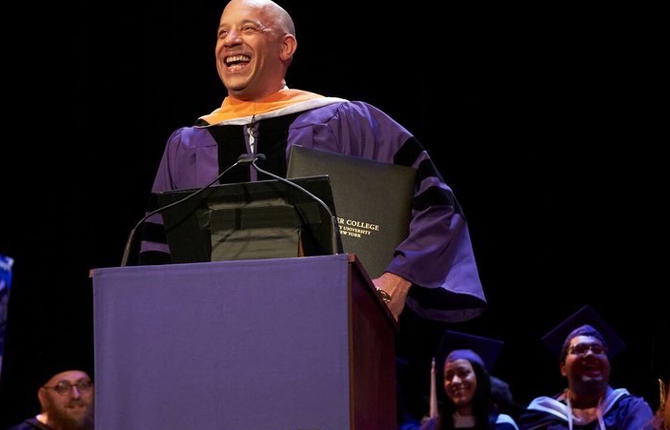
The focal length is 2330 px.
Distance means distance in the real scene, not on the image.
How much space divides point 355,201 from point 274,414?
5.39ft

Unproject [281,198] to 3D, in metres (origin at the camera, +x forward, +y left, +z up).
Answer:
(4.63, 0.11, 0.03)

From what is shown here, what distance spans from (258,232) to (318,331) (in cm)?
72

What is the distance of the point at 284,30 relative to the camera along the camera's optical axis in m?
6.06

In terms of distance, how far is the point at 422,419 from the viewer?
49.6ft

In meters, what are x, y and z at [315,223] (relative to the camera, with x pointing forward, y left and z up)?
(4.59, 0.04, -0.02)

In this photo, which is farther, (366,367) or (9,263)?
(9,263)

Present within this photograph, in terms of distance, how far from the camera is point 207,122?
239 inches

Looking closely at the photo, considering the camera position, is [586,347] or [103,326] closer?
[103,326]

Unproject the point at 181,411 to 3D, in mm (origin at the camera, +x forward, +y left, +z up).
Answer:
(3973, 262, -335)

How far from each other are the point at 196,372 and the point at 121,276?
23 centimetres

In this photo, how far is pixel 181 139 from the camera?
6141mm

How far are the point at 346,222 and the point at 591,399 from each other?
631 centimetres

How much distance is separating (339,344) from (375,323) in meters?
0.52

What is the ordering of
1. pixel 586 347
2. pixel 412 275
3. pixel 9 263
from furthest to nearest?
pixel 9 263, pixel 586 347, pixel 412 275

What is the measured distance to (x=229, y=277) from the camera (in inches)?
159

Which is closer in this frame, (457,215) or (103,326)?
(103,326)

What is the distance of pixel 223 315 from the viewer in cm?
402

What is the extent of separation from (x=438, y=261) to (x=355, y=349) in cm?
149

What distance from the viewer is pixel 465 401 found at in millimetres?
12059

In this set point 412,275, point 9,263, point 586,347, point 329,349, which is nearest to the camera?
point 329,349

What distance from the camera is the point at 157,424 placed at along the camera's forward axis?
13.1ft

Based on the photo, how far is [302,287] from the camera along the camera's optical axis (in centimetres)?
397
